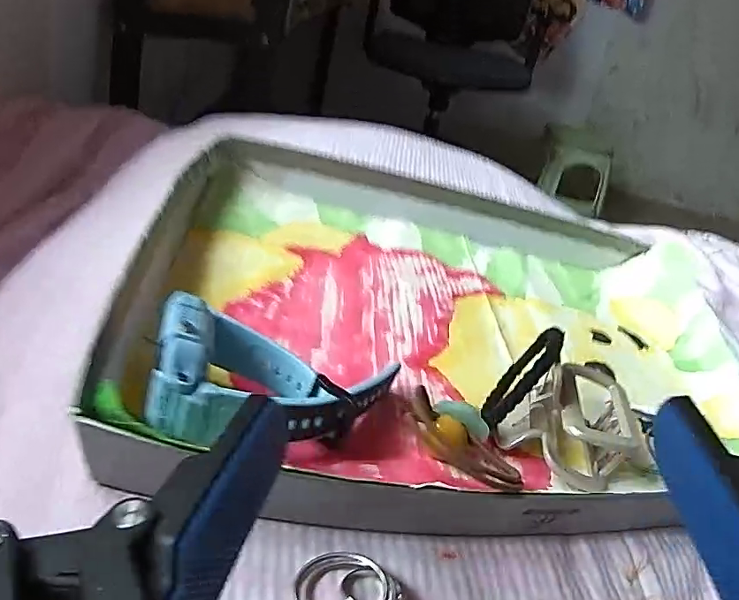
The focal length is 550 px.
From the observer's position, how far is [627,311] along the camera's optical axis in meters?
0.364

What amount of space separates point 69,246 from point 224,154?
0.385 feet

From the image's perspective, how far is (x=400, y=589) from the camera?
0.537 feet

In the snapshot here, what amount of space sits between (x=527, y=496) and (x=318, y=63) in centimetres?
201.7

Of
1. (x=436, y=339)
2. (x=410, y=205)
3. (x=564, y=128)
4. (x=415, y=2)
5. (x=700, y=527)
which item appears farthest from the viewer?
(x=564, y=128)

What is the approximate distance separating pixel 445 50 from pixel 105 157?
1234 millimetres

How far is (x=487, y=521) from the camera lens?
0.590ft

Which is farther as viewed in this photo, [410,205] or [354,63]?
[354,63]

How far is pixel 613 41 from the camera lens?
1842mm

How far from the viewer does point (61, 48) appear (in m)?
0.772

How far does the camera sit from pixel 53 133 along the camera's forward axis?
2.080ft

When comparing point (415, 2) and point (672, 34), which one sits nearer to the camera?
point (415, 2)

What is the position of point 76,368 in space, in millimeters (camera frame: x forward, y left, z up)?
(213, 130, -31)

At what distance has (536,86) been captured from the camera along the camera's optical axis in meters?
1.978

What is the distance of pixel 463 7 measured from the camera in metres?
1.606

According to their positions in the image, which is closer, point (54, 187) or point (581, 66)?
point (54, 187)

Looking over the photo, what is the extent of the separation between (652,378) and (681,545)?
12.8 cm

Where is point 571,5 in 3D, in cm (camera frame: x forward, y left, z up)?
(178.2, -74.9, 114.4)

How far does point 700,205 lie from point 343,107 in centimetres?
170.7

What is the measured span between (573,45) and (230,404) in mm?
2157

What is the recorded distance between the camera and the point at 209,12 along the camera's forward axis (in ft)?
2.868

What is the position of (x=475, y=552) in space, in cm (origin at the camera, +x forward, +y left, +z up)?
(18.3, -3.5, -9.4)

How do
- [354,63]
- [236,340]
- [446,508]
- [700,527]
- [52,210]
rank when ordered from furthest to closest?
[354,63]
[52,210]
[236,340]
[446,508]
[700,527]
